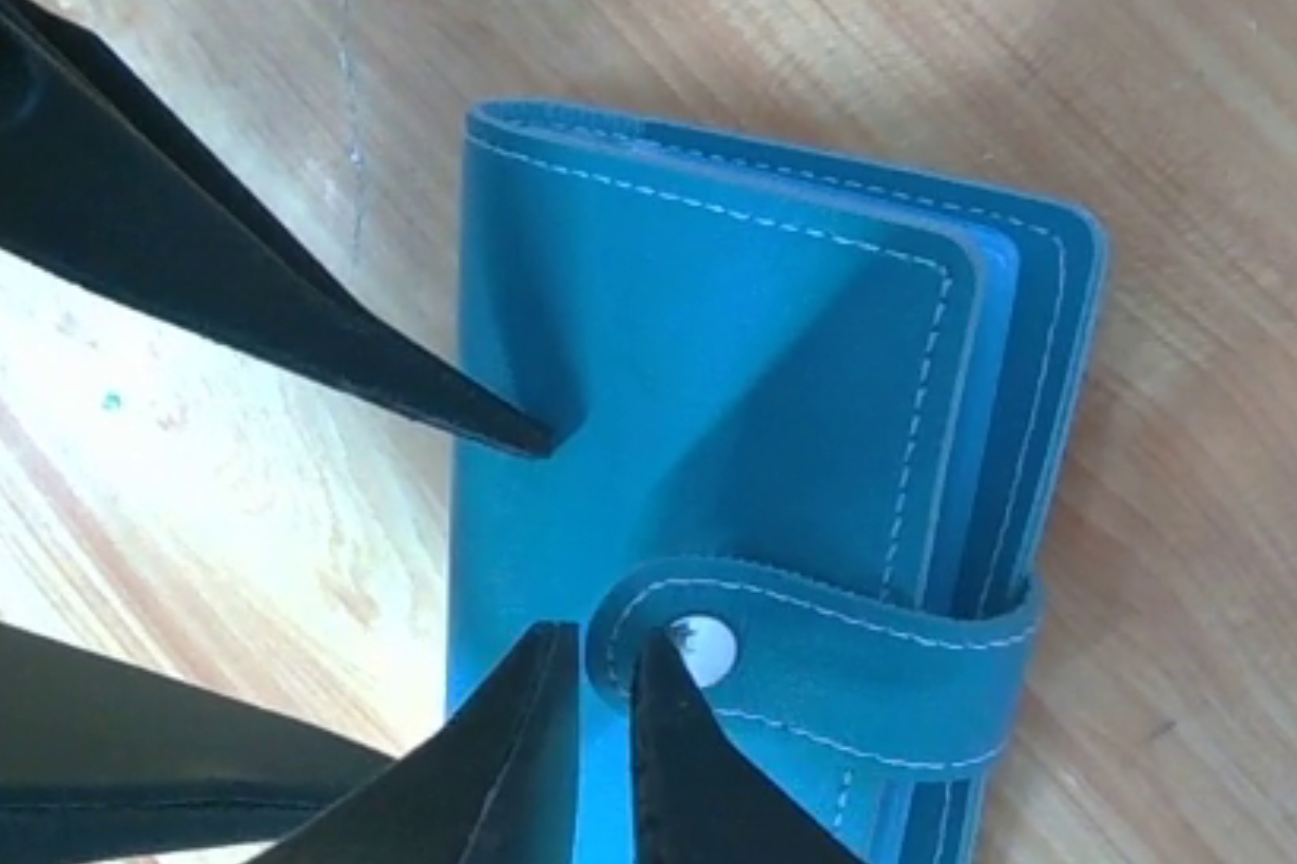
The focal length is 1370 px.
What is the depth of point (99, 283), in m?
0.12
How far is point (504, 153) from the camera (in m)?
0.16
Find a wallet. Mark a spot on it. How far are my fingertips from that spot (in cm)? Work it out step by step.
Where the fingertips would meet: pixel (597, 657), depth: about 14.9 cm
Wallet: pixel (779, 324), depth: about 14.4 cm
Ahead = object depth - fingertip depth = 14.4 - 14.9 = -0.5 cm
Right of the fingertips: about 1.9 cm
Down from the fingertips: about -3.6 cm
Straight-line distance = sqrt(ahead^2 + right^2 + down^2) = sqrt((-0.5)^2 + 1.9^2 + (-3.6)^2) = 4.1 cm
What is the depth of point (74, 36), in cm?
16.1
